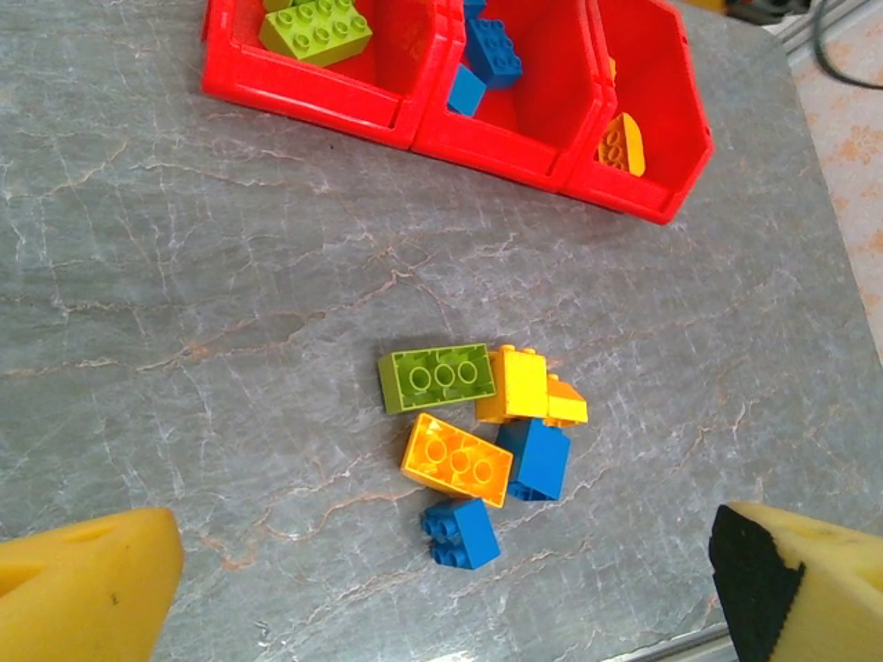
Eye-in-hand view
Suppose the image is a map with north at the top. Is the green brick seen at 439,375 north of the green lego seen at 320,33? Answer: no
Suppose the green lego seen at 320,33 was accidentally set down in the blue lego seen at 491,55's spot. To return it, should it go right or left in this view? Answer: left
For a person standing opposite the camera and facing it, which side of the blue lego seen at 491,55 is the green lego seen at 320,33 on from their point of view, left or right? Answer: right
